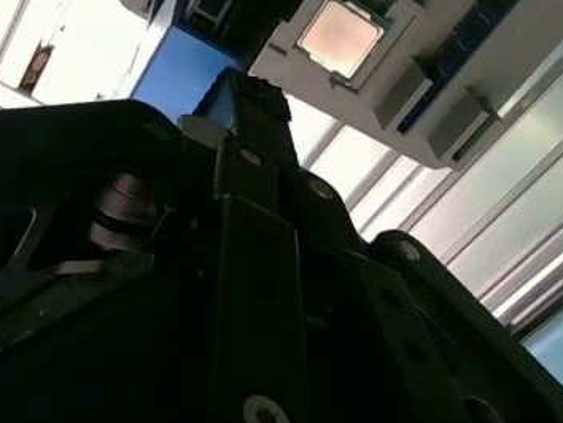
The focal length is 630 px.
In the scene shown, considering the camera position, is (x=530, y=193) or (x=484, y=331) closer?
(x=484, y=331)

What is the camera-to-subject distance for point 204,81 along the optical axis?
6.46 inches

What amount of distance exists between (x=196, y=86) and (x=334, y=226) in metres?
0.07

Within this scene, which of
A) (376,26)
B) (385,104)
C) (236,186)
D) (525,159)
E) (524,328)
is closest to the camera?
(236,186)

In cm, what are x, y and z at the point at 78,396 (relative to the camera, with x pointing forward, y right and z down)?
(6.5, -2.1, 1.9)

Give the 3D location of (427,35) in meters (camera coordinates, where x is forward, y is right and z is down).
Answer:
(0.321, 0.073, -0.089)

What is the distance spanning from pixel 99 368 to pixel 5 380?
0.01 metres

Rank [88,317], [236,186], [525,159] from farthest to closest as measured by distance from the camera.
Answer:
1. [525,159]
2. [236,186]
3. [88,317]

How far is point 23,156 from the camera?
0.09 meters

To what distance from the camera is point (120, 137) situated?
0.10 m

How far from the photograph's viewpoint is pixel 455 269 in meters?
0.43

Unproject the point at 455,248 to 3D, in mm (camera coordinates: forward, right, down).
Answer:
(423, 110, 23)

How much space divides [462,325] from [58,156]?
2.84 inches

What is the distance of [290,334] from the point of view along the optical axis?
0.08 metres

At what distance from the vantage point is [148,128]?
0.11m

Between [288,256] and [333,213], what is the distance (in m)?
0.03

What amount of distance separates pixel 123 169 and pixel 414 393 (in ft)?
0.17

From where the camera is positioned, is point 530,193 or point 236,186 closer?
point 236,186

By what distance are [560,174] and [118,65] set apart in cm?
26.5

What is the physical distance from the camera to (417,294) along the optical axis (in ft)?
0.38

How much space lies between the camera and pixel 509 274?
0.44 meters

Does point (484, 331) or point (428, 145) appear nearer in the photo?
point (484, 331)

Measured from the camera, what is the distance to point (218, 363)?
0.07 m
